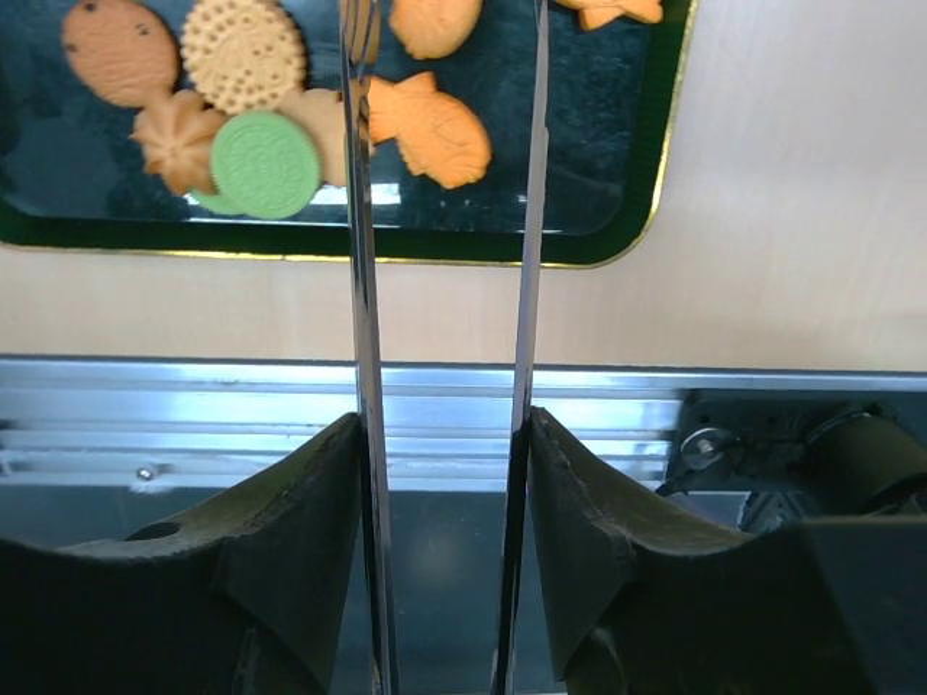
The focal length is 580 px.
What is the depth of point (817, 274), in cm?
28.7
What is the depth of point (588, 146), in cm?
25.2
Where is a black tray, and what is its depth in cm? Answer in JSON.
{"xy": [76, 188], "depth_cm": 25.8}
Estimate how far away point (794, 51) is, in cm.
23.8
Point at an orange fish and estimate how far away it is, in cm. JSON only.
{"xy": [442, 138], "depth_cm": 23.2}
